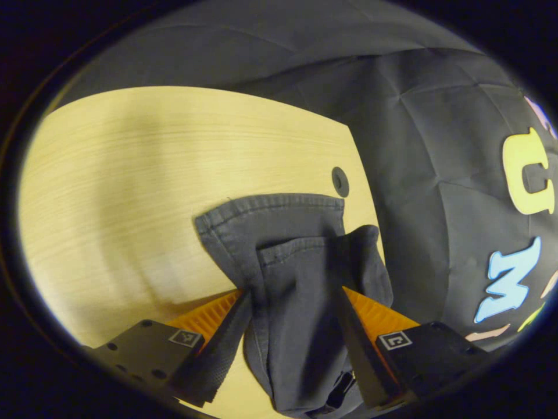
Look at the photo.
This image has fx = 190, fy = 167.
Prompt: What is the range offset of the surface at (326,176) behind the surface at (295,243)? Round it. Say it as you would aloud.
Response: Five inches

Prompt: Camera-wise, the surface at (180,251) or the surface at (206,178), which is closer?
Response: The surface at (180,251)

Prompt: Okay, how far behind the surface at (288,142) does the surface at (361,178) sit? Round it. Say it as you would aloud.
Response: Seven inches

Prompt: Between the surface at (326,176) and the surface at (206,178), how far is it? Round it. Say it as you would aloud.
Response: Eight inches

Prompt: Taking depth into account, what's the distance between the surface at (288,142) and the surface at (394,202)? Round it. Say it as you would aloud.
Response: Twenty inches

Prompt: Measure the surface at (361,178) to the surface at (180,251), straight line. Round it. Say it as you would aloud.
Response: Seventeen inches

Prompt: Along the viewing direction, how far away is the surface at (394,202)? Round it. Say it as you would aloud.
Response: Twenty-two inches

